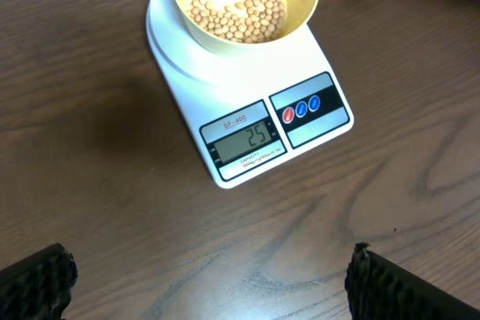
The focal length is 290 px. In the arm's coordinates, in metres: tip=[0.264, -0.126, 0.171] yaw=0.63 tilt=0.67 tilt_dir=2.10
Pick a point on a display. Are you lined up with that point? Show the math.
Display: pixel (246, 140)
Where the gripper would land if lowered vertically: (196, 238)
Offset right in the picture ≈ 0.043 m
Offset up in the picture ≈ 0.090 m
Picture right, in the arm's axes = (cos(yaw), sin(yaw)) = (cos(0.63), sin(0.63)) = (0.808, 0.589)
Picture up, in the arm's axes = (-sin(yaw), cos(yaw)) = (-0.589, 0.808)
Move = offset right * picture right + offset up * picture up = 0.043 * (0.808, 0.589) + 0.090 * (-0.589, 0.808) = (-0.018, 0.098) m
New position = tip + move = (0.264, -0.126) + (-0.018, 0.098) = (0.246, -0.028) m
Distance to move = sqrt((-0.018)^2 + 0.098^2) = 0.100 m
Lined up (within 0.02 m)? 0.100 >= 0.02, so no
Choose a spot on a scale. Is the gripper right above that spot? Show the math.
Scale: pixel (261, 99)
Where the gripper would land if lowered vertically: (196, 238)
Offset right in the picture ≈ 0.056 m
Offset up in the picture ≈ 0.128 m
Picture right, in the arm's axes = (cos(yaw), sin(yaw)) = (cos(0.63), sin(0.63)) = (0.808, 0.589)
Picture up, in the arm's axes = (-sin(yaw), cos(yaw)) = (-0.589, 0.808)
Move = offset right * picture right + offset up * picture up = 0.056 * (0.808, 0.589) + 0.128 * (-0.589, 0.808) = (-0.030, 0.136) m
New position = tip + move = (0.264, -0.126) + (-0.030, 0.136) = (0.234, 0.010) m
Distance to move = sqrt((-0.030)^2 + 0.136^2) = 0.139 m
Lined up (within 0.02 m)? 0.139 >= 0.02, so no
